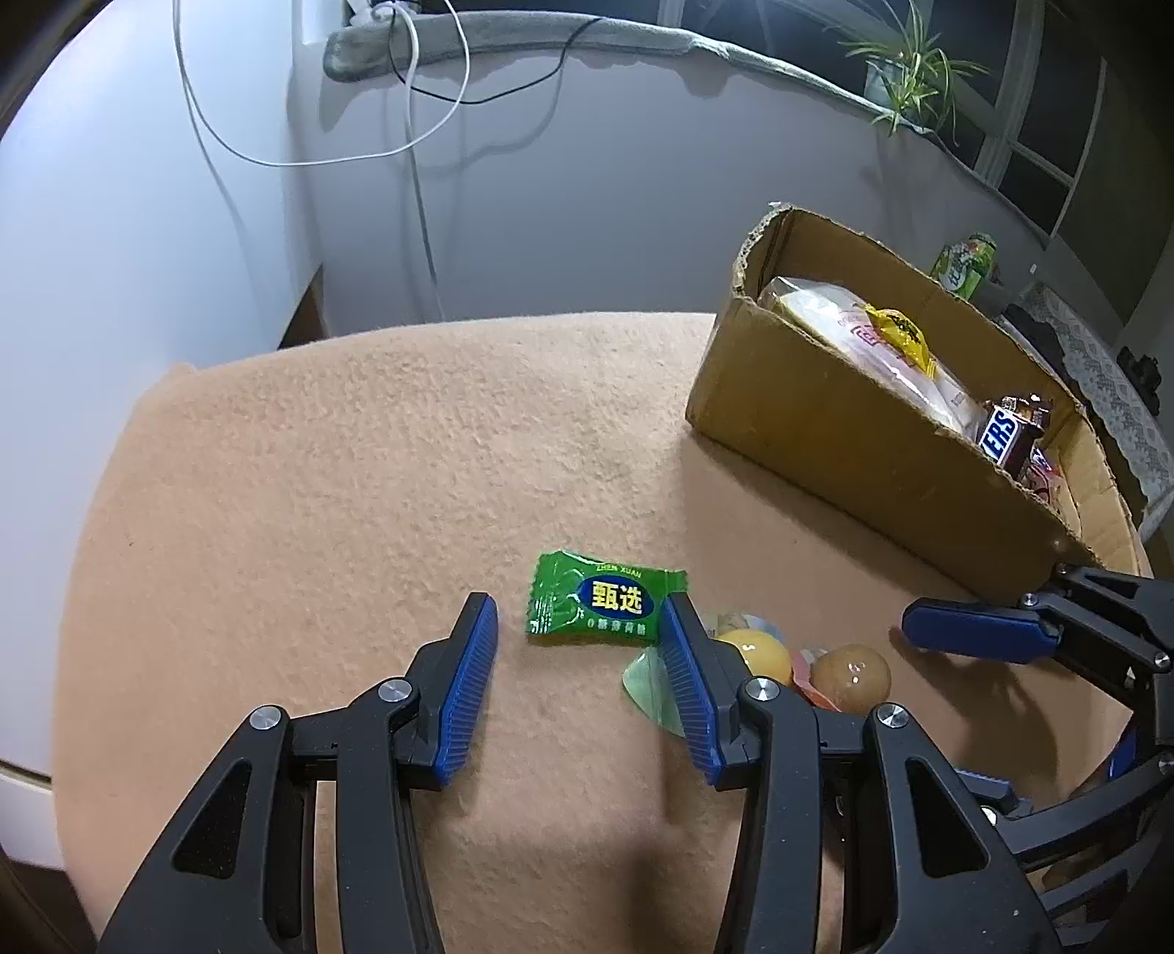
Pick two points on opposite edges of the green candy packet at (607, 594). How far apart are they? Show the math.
Actual size ≈ 2.2 cm
Edges: (599, 640), (613, 563)
Size in pixels = √((613 − 599)² + (640 − 563)²) = 78 px
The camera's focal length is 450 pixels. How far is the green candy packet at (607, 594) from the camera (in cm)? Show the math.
Depth = focal length × actual size / size in pixels = 450 × 2.2 / 78 = 12.7 cm
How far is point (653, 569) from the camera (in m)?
0.130
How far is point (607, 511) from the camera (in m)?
0.147
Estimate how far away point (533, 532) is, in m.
0.140
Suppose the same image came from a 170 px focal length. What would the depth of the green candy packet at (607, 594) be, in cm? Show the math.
Depth = focal length × actual size / size in pixels = 170 × 2.2 / 78 = 4.8 cm
